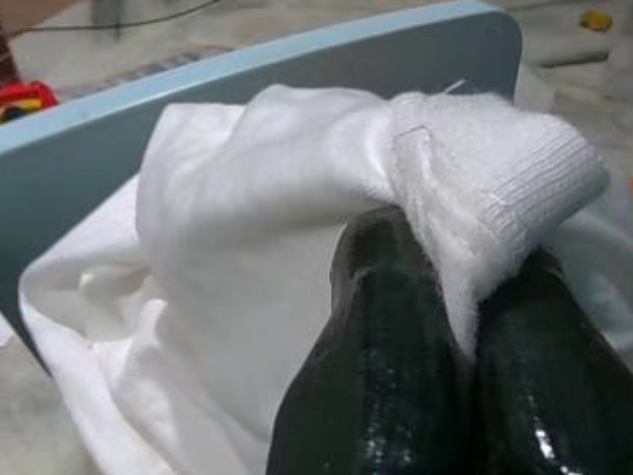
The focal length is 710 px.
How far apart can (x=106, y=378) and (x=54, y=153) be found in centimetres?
13.2

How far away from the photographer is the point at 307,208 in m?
0.109

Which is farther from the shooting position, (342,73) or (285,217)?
(342,73)

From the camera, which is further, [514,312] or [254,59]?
[254,59]

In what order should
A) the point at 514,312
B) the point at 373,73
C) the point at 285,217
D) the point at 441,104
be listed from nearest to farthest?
the point at 514,312, the point at 441,104, the point at 285,217, the point at 373,73

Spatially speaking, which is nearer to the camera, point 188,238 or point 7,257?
point 188,238

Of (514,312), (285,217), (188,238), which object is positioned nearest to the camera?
(514,312)

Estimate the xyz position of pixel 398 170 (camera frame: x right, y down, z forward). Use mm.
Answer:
(10, -8, 88)

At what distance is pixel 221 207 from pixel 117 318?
0.167 m

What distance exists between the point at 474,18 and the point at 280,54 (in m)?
0.142

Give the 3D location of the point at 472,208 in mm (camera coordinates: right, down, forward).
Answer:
(15, -3, 68)

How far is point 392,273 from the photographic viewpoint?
67 mm

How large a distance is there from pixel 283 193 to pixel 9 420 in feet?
3.153

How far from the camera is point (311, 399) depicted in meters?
0.062

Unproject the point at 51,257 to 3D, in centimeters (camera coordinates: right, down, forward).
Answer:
(-10.9, 0.8, 30.3)

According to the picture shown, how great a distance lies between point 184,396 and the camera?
23.4cm

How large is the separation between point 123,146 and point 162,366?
0.160 metres

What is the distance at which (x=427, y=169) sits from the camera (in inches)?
3.01

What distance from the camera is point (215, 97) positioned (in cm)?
38.0

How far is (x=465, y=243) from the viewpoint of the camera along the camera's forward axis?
0.219ft

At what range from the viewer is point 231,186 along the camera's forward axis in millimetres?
134

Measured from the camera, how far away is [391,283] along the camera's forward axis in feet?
0.215
